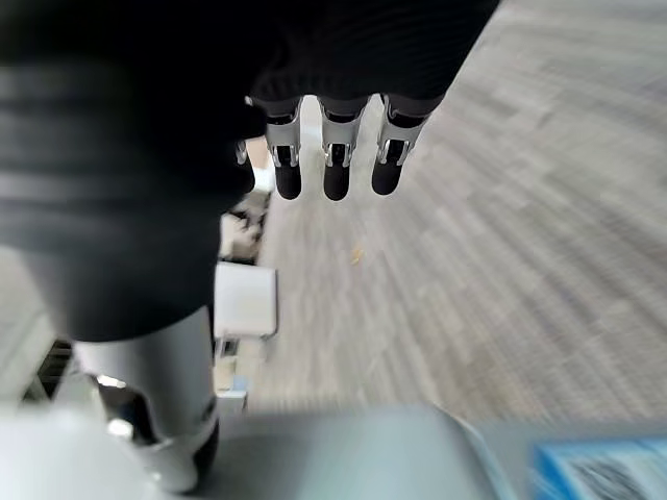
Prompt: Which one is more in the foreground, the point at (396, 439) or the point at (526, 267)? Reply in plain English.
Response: Between the point at (526, 267) and the point at (396, 439), the nearer to the camera turns out to be the point at (396, 439).

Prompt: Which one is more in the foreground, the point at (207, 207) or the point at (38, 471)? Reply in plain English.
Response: Between the point at (38, 471) and the point at (207, 207), the nearer to the camera turns out to be the point at (207, 207).

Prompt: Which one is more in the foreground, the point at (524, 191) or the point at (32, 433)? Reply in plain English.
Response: Between the point at (32, 433) and the point at (524, 191), the nearer to the camera turns out to be the point at (32, 433).

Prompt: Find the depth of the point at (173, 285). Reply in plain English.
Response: The point at (173, 285) lies at roughly 7.2cm from the camera.

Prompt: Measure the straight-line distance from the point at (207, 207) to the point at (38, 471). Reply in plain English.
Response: The distance separating the point at (207, 207) and the point at (38, 471) is roughly 21.6cm.

